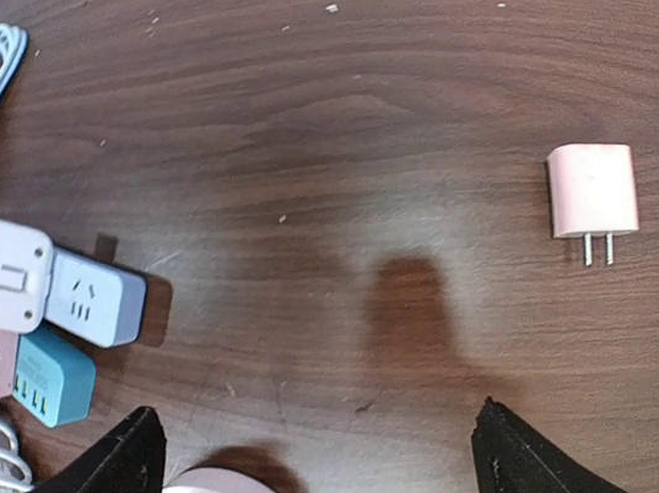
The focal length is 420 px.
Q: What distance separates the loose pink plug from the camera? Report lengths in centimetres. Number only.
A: 16.4
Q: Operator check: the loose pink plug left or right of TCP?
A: right
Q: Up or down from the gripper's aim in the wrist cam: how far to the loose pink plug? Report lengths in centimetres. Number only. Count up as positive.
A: 2.9
